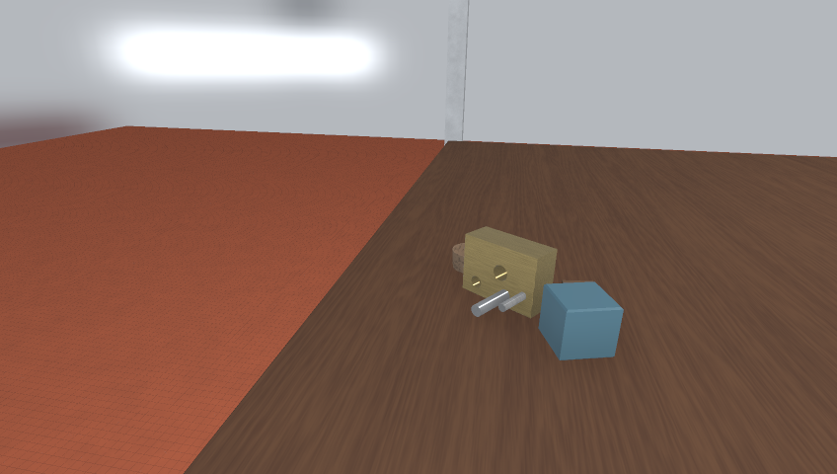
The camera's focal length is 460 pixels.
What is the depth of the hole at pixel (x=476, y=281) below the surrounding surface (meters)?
0.01 m
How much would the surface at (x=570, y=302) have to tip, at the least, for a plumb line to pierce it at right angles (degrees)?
1°
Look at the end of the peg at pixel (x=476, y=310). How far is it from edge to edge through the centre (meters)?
0.01 m
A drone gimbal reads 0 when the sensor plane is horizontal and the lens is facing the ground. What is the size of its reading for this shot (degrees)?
69°
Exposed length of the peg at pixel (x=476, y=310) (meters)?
0.04 m
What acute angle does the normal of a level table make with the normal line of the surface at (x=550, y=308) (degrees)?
90°
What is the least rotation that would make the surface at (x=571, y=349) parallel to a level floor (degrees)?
90°
